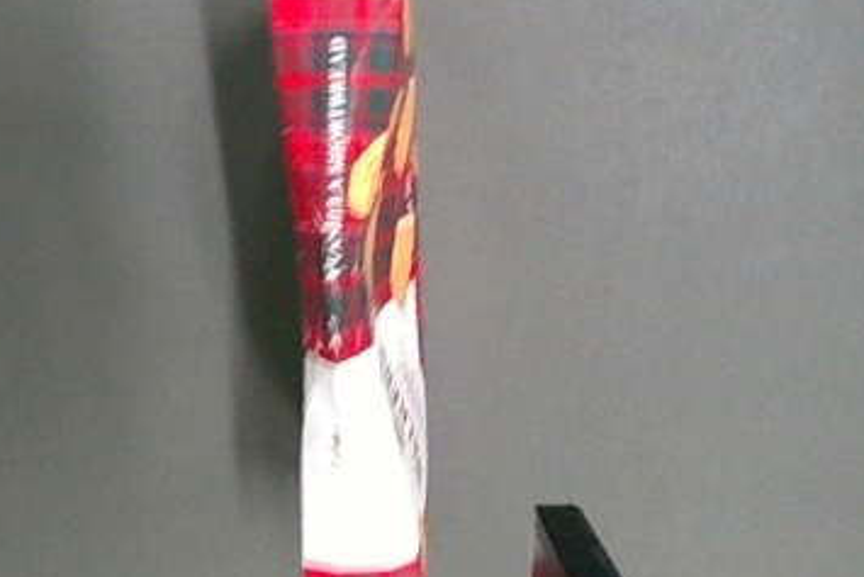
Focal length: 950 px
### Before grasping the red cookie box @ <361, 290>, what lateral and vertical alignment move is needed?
right: 26 millimetres / up: 7 millimetres

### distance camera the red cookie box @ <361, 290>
294 millimetres

